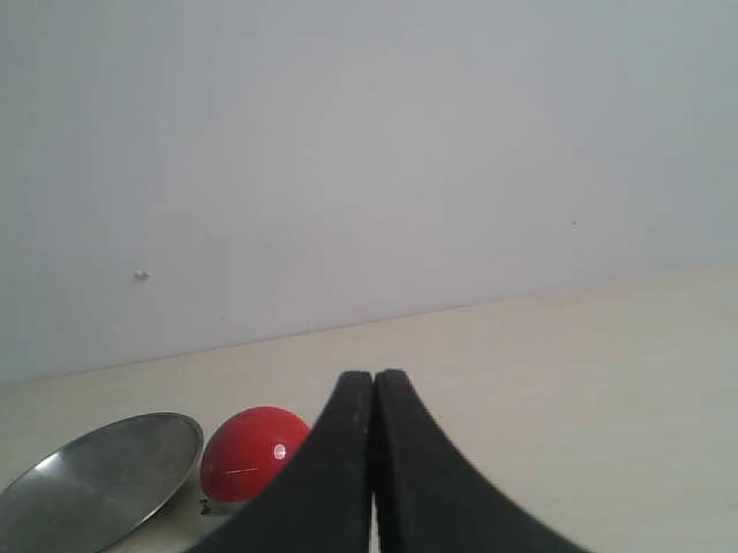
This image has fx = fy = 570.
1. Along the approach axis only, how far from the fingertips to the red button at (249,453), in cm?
24.2
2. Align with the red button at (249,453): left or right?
left
